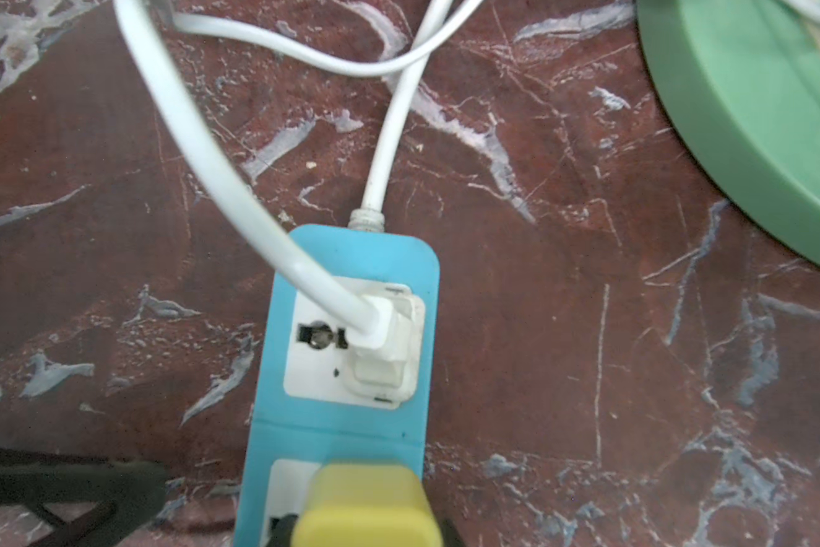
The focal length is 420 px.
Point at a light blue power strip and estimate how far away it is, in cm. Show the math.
Pixel: (317, 432)
Edge pixels: (256, 396), (425, 421)
Size in pixels = sqrt((425 - 256)^2 + (421 - 396)^2) = 171 px
Real size ≈ 4.8 cm
Distance from the camera = focal length * real size / size in pixels = 420 * 4.8 / 171 = 11.8 cm
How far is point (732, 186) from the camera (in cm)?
15.4
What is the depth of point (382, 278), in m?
0.123
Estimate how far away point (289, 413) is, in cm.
11.7
